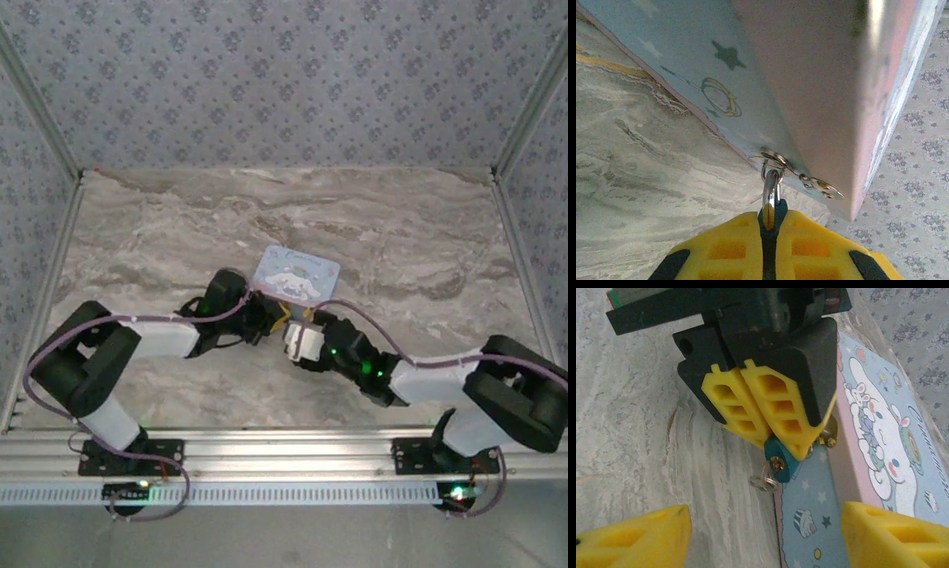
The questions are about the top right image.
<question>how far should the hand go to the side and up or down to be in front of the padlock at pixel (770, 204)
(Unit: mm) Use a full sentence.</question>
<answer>The lateral and vertical move bringing the gripper in line with the padlock at pixel (770, 204) is 1 millimeter to the right and 13 millimeters up.</answer>
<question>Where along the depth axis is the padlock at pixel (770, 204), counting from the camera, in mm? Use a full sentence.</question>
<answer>From where the picture was taken, the padlock at pixel (770, 204) is about 85 millimeters away.</answer>
